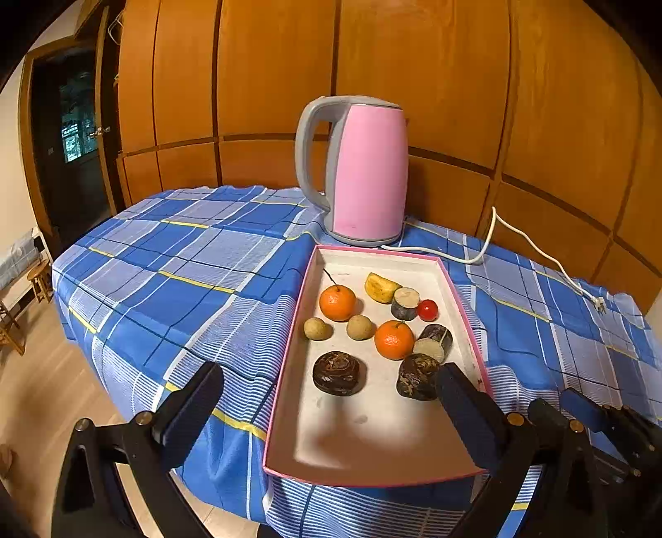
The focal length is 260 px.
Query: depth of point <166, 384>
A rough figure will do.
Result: 20cm
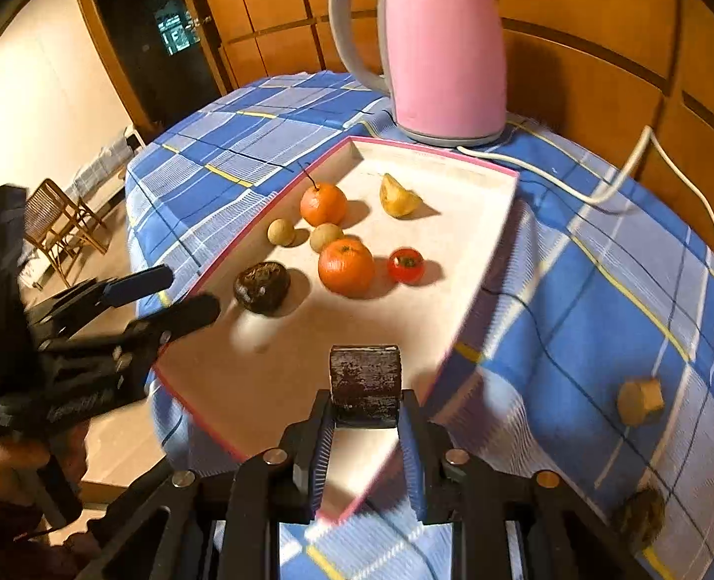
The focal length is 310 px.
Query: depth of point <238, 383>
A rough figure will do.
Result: 20cm
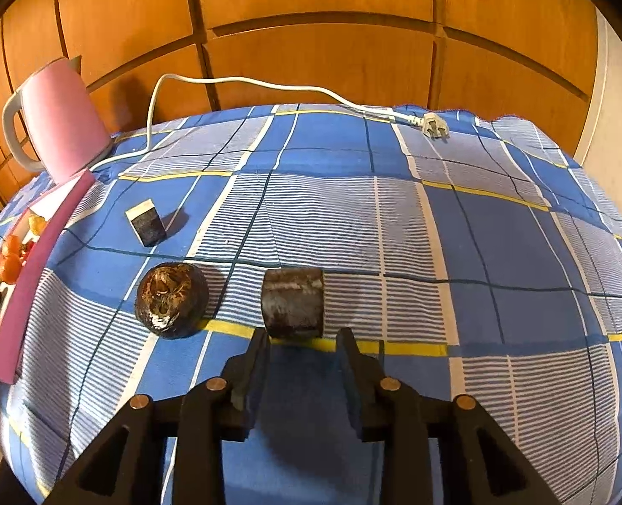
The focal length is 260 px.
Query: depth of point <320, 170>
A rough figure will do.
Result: 23cm
